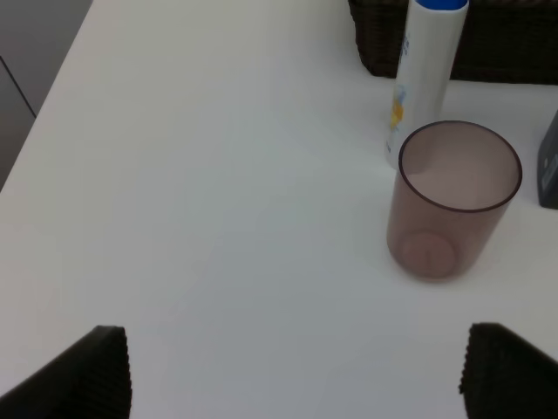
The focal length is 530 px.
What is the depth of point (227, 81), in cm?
51.7
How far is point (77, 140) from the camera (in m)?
0.481
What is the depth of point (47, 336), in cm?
37.1
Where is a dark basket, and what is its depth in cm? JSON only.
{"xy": [508, 45], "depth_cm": 46.0}
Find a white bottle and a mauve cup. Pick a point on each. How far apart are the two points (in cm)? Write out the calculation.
White bottle: at (434, 21), depth ≈ 35.0 cm
Mauve cup: at (458, 181), depth ≈ 36.9 cm
Gap in the image plane ≈ 10.6 cm
Depth gap = 36.9 - 35.0 = 1.9 cm
Straight-line distance = sqrt(gap in the image plane^2 + depth gap^2) = sqrt(10.6^2 + 1.9^2) = 10.8 cm
